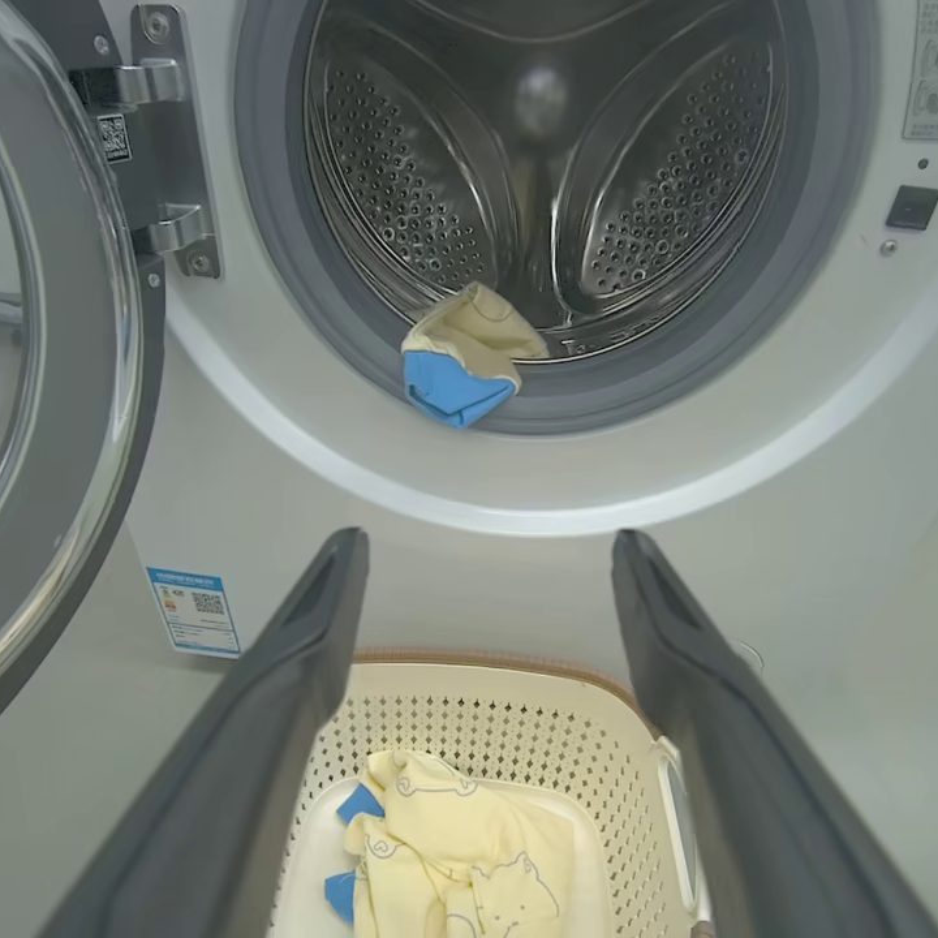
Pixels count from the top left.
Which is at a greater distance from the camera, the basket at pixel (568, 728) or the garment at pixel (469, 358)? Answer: The basket.
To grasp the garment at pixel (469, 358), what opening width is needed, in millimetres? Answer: 80 mm.
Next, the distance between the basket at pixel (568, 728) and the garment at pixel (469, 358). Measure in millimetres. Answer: 293 mm.
